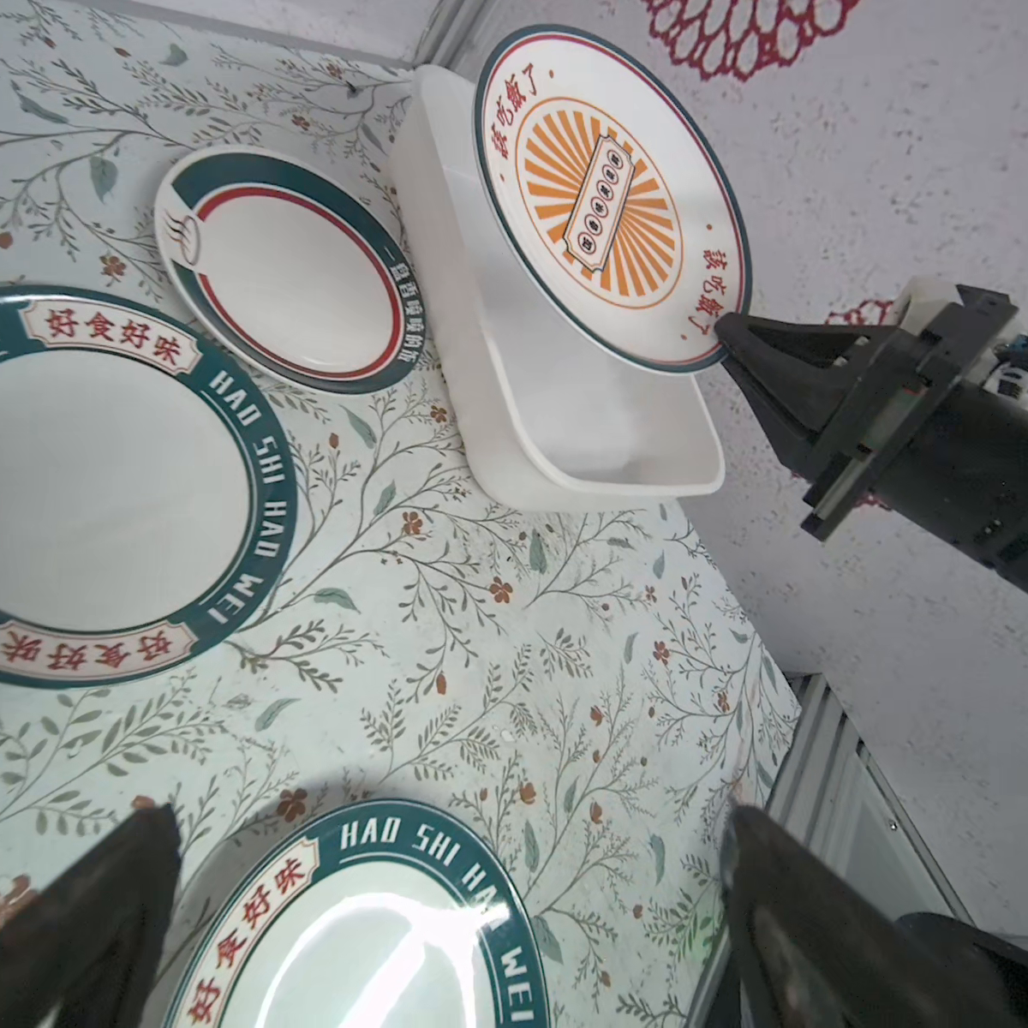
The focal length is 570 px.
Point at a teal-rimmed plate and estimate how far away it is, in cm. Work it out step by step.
Position in the image: (53, 476)
Opposite edges: (34, 685), (69, 289)
Span in the image = √((69 − 34)² + (685 − 289)²) = 398 px
Physical span ≈ 18.0 cm
Distance from the camera = focal length × physical span / span in the image = 570 × 18.0 / 398 = 25.8 cm
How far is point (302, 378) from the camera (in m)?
0.346
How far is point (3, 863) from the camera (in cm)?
20.2
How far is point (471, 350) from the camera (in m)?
0.388
